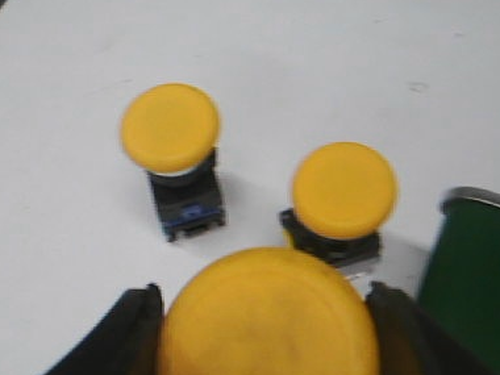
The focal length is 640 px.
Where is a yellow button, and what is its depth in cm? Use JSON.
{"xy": [269, 350], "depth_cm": 10.4}
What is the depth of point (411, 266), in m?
0.30
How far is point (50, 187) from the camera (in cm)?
31.8
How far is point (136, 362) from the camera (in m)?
0.10
